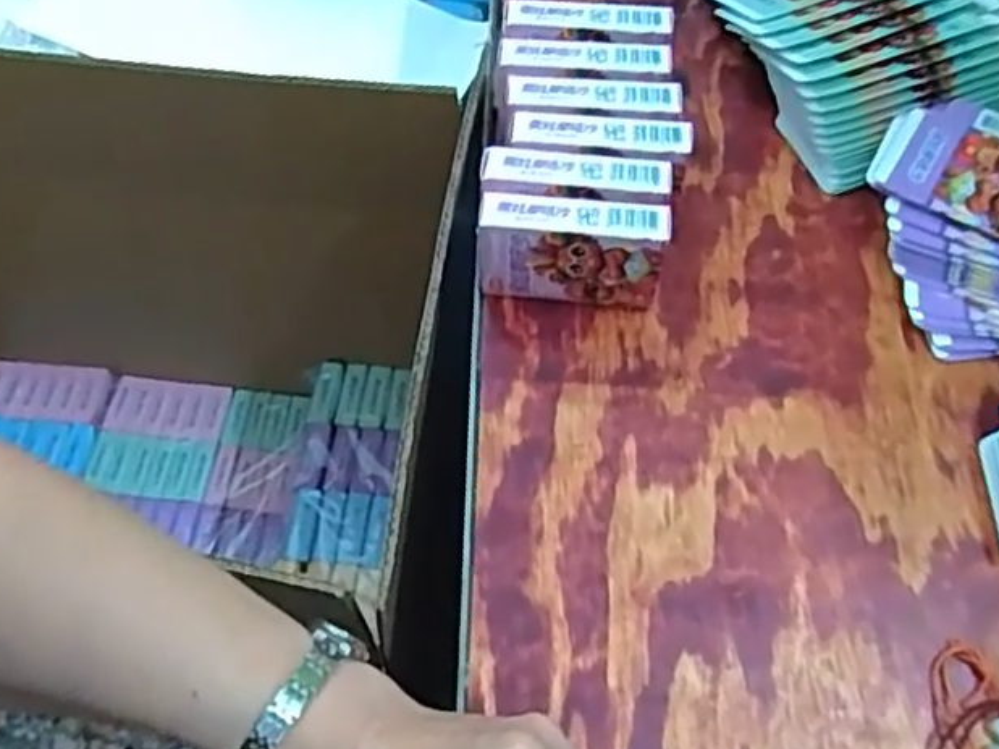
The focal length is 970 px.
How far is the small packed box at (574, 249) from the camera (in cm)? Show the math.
Edges: (477, 243), (662, 258)
True size ≈ 9.5 cm
Size in the image = √((662 − 477)² + (258 − 243)²) = 186 px
Distance from the camera = focal length × true size / size in the image = 970 × 9.5 / 186 = 49.5 cm
